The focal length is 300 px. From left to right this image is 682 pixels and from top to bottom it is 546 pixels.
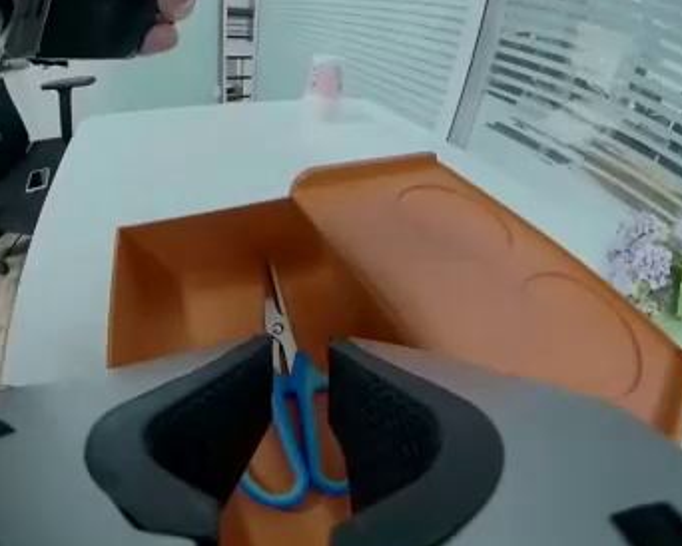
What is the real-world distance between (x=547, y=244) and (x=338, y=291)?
0.15 meters

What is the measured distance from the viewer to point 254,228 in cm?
19.1

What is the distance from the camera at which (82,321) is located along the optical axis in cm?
16.2

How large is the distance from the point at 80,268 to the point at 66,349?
70 mm

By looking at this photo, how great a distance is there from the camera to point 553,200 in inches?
15.30

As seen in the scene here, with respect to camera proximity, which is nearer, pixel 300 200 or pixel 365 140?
pixel 300 200

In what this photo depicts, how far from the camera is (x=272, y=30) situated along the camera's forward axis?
0.85 m

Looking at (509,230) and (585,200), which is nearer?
(509,230)

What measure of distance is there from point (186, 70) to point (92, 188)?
176.7 cm

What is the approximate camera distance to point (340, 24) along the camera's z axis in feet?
1.91

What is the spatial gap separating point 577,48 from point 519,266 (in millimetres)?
353

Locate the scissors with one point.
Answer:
(284, 405)

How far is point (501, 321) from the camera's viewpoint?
5.93 inches

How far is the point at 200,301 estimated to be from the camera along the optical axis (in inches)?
7.56

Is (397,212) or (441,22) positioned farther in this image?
(441,22)

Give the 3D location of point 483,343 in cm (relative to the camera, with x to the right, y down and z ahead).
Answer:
(6.7, 3.5, 14.1)

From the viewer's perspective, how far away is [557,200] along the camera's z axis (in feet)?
1.26

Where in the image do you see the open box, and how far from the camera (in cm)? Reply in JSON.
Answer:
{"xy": [172, 275], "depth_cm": 18.7}

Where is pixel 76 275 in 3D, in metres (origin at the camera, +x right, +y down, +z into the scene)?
(-0.192, 0.014, 0.180)
